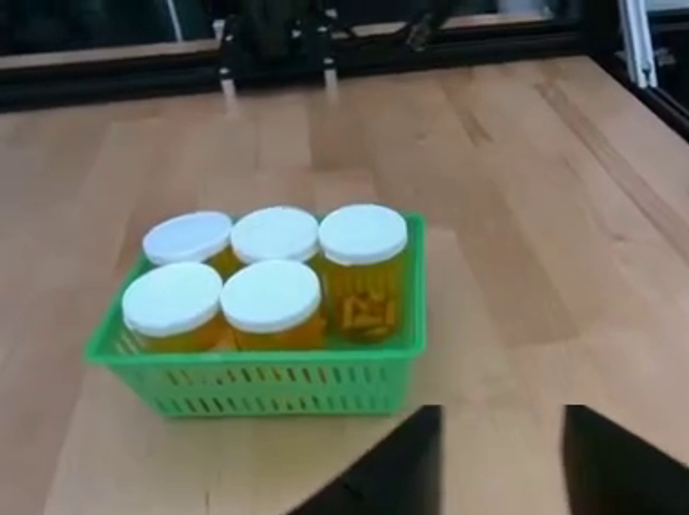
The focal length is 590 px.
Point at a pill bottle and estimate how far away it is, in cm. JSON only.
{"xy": [170, 300], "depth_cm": 26.6}
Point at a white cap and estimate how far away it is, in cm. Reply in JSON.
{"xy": [364, 228], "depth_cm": 30.4}
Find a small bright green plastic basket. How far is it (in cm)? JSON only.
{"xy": [340, 380], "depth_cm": 27.2}
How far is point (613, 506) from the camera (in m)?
0.078
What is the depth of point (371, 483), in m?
0.073
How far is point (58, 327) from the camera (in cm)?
35.3
